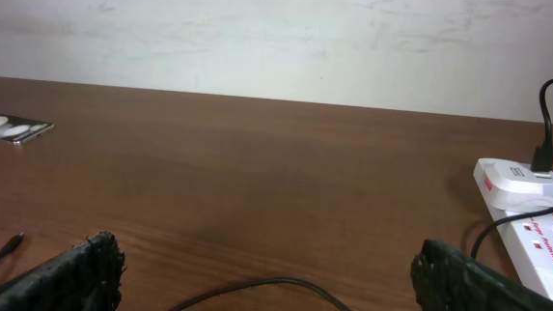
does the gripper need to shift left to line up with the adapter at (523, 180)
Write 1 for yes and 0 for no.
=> 0
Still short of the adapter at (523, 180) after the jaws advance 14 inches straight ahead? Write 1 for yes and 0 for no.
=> 0
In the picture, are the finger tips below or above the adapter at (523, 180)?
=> below
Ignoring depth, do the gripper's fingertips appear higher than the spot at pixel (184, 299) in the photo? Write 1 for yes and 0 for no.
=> 1
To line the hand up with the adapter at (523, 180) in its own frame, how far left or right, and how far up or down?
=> 9.7 inches right / 3.7 inches down
